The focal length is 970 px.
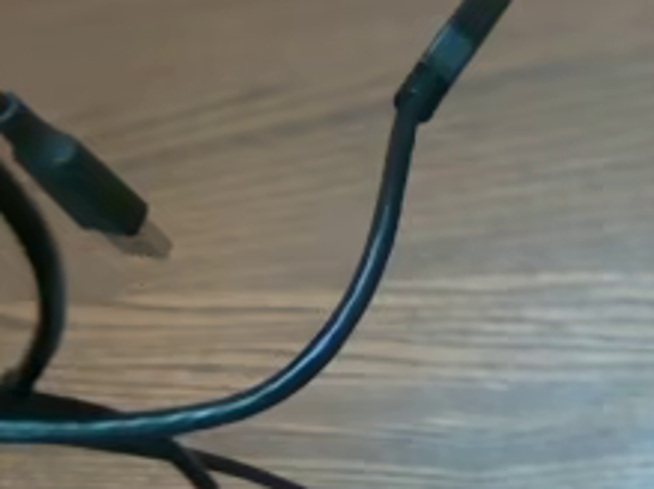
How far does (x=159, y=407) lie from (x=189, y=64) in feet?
0.656

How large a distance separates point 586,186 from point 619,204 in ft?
0.060

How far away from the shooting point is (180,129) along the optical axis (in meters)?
0.545

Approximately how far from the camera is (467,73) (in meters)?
0.500

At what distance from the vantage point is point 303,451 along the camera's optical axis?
44.4 centimetres

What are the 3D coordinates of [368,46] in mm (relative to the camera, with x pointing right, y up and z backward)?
(24, 106, -528)

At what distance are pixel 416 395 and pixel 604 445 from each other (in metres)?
0.087

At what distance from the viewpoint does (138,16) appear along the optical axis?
1.935ft

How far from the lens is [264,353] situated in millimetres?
471

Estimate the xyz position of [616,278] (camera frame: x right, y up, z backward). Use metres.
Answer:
(0.132, -0.016, -0.431)

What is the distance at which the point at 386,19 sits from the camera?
53.2 centimetres

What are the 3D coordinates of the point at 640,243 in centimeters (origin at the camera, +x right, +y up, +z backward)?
(14.4, 0.1, -43.4)

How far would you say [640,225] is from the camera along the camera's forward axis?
437 millimetres

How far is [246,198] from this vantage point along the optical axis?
512 millimetres

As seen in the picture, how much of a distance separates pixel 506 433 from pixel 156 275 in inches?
7.91

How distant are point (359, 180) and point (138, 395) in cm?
15.4

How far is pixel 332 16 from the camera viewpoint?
545mm
